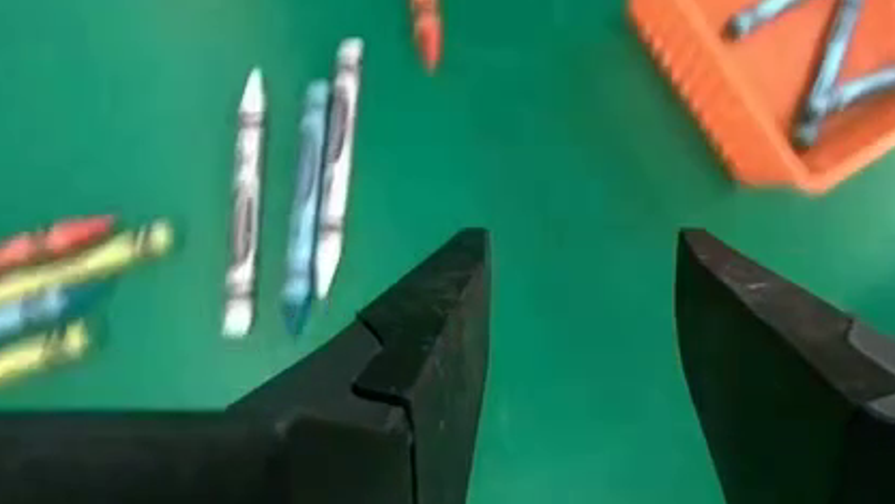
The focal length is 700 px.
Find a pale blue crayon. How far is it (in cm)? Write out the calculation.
Pixel: (299, 286)
Edges: (294, 333), (316, 83)
Size in pixels = sqrt((316 - 294)^2 + (333 - 83)^2) = 251 px
Real size ≈ 8.8 cm
Distance = focal length * real size / size in pixels = 700 * 8.8 / 251 = 24.5 cm
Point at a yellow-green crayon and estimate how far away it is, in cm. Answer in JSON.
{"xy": [140, 243], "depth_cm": 23.1}
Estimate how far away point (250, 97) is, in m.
0.25
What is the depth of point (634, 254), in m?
0.26
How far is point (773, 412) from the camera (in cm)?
7.4
